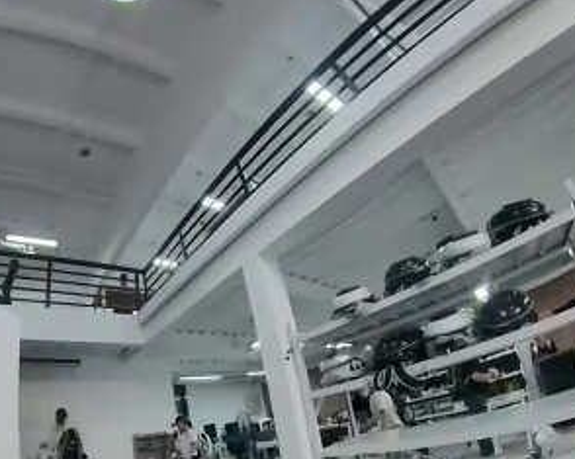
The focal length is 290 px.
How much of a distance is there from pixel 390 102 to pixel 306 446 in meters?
2.39

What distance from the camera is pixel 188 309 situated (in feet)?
10.20

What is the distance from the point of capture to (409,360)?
1693 millimetres

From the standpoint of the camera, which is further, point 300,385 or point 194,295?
point 194,295

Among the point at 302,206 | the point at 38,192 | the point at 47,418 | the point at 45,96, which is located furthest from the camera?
the point at 38,192

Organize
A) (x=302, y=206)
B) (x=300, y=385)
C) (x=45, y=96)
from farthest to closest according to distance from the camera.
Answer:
(x=45, y=96)
(x=302, y=206)
(x=300, y=385)

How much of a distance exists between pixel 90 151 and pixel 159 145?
5.099ft

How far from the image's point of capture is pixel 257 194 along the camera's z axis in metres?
2.64

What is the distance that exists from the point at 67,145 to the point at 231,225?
14.740 feet

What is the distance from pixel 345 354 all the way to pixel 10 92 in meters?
6.16

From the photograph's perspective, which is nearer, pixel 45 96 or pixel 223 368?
pixel 45 96

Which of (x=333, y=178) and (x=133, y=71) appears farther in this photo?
(x=133, y=71)

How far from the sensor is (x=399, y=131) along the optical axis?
199.3 cm

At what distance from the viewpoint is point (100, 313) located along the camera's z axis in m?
3.48

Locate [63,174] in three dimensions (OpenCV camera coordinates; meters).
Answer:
(-4.458, -1.481, 5.261)

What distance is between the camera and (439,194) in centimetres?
298.4

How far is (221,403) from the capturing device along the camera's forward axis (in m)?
5.99

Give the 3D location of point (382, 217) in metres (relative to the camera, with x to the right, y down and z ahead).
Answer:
(0.929, -0.136, 3.111)

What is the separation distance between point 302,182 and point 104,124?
4.56 meters

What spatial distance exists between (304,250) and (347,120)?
4.847ft

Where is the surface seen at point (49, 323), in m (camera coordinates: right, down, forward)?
(-3.019, 1.028, 2.864)

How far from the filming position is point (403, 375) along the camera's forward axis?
60.81 inches

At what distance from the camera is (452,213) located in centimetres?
332.9
